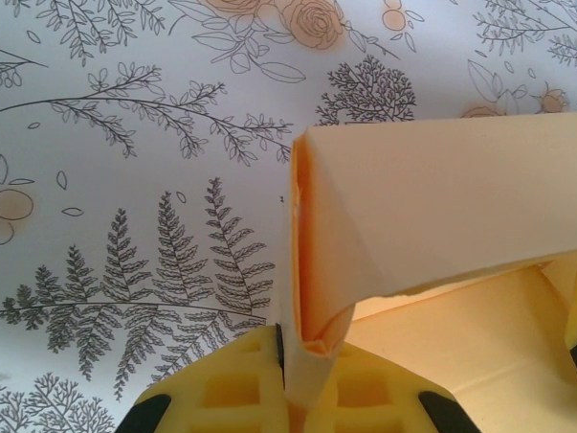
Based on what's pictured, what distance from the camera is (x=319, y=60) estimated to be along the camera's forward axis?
169 millimetres

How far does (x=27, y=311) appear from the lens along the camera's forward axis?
0.423ft

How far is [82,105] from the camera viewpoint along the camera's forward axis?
14.0 centimetres

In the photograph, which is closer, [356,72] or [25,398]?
[25,398]

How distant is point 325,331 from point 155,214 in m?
0.102

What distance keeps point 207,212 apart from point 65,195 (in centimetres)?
5.2

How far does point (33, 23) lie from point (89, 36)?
0.062ft

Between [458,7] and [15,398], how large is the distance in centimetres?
26.1

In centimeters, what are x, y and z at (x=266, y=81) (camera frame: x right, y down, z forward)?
(-1.0, -5.8, 16.1)

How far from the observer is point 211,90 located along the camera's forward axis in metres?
0.154

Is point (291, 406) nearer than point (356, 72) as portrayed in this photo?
Yes

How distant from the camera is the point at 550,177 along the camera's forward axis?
6.5 cm

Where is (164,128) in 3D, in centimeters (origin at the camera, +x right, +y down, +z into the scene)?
(-4.9, -3.5, 14.8)

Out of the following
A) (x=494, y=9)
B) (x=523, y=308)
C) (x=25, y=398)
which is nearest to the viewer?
(x=25, y=398)

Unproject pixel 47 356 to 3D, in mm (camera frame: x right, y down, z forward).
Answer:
(-85, 49, 129)

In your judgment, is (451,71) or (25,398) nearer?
(25,398)

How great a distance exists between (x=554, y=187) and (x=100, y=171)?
0.140 m

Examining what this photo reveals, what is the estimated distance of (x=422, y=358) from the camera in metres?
0.140

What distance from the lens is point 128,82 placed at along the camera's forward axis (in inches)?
5.72

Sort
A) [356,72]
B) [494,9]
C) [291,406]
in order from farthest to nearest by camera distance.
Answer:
[494,9]
[356,72]
[291,406]

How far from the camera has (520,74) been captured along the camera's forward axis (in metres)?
0.202

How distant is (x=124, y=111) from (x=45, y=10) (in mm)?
47

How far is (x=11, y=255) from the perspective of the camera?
0.129 meters
